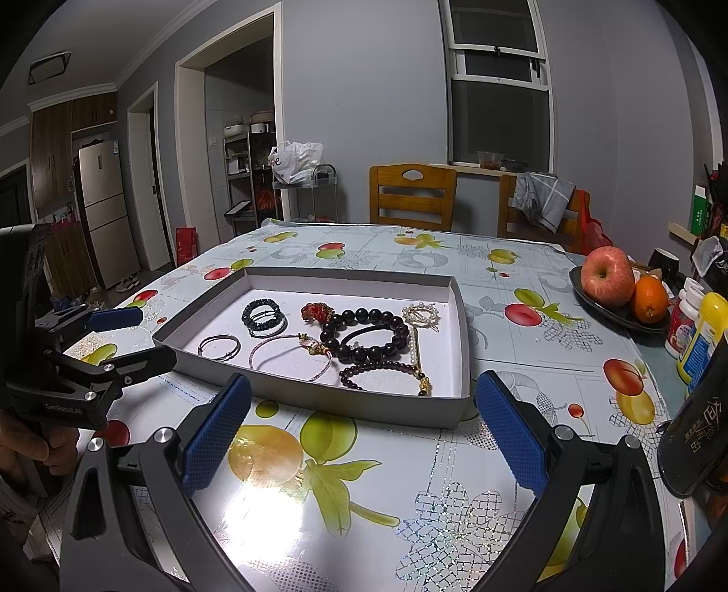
The camera is separated from the spot at 326,193 by 1489 millimeters.
The camera sees the spot at 421,188 at a depth of 1198 millimeters.
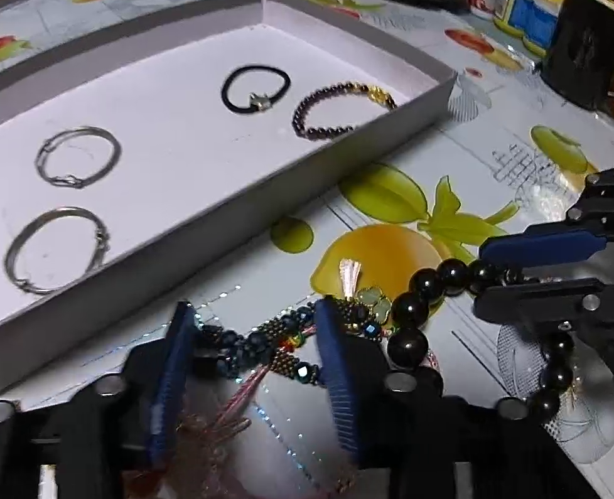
The camera is separated from the spot at 377,248 by 170 millimeters.
The camera sees the spot at 196,77 at a depth of 237 millimeters.
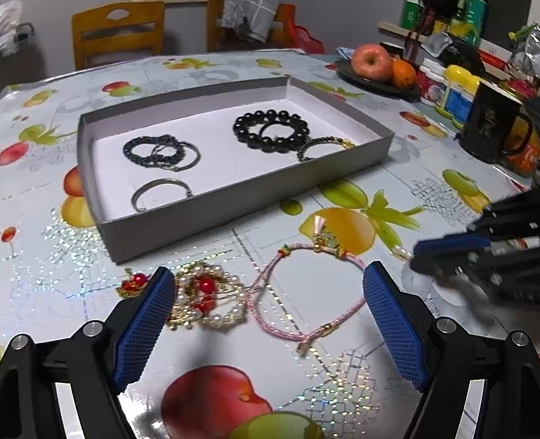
The camera is separated from the spot at 371,301 by 112 millimeters.
The camera sees the spot at 336,335 at a depth of 156 millimeters.
